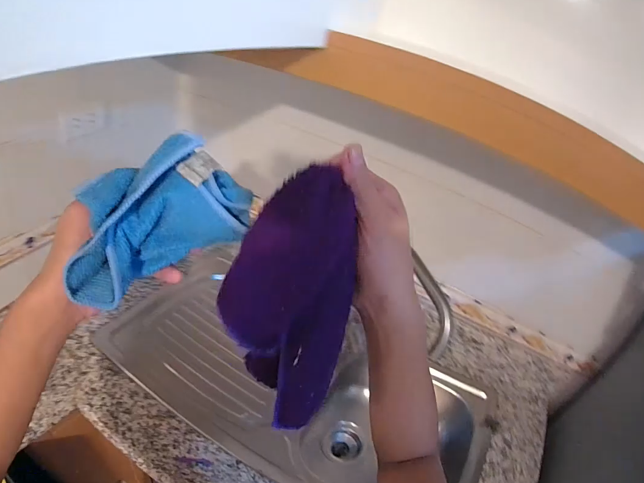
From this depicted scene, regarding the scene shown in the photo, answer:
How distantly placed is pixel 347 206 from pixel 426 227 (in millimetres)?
575

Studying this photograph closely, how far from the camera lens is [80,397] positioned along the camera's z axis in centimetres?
54.0

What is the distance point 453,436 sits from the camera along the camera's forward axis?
2.352 feet

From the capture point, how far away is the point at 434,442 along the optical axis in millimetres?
335

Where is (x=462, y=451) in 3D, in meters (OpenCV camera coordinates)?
(0.337, 0.459, 0.685)

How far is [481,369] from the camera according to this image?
861 millimetres

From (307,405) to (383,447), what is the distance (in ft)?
0.461

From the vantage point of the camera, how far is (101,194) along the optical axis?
0.620ft

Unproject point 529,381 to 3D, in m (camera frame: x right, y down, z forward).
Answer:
(0.554, 0.367, 0.807)

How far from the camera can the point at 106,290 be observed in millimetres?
206

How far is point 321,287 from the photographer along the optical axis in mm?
225

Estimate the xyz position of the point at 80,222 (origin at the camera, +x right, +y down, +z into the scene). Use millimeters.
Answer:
(-152, -8, 202)

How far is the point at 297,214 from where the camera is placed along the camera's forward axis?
0.221 metres

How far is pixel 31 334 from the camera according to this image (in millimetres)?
192
